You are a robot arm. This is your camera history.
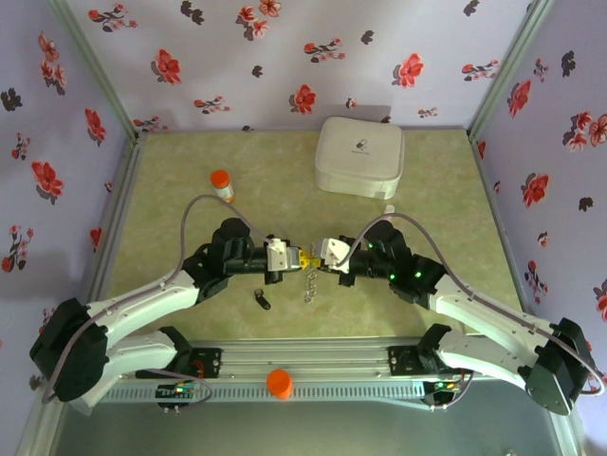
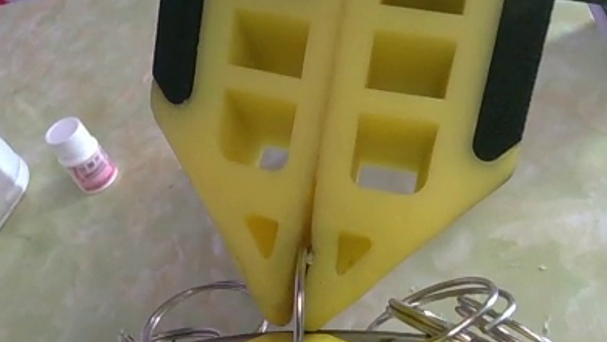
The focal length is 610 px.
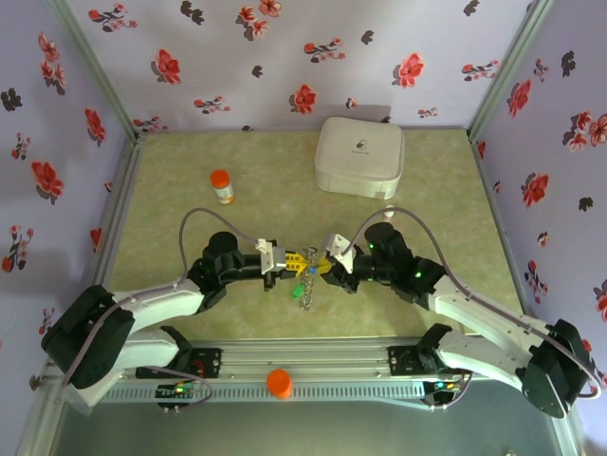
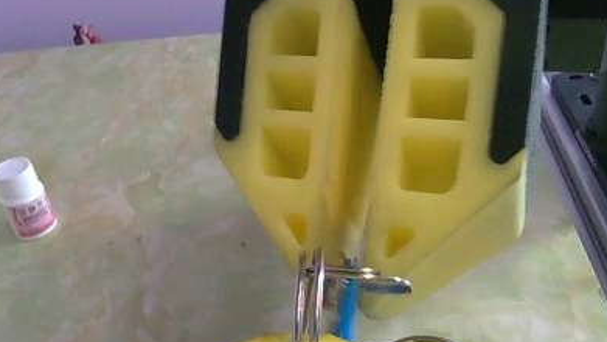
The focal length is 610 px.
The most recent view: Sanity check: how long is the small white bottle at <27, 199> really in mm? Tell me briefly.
56 millimeters end to end.
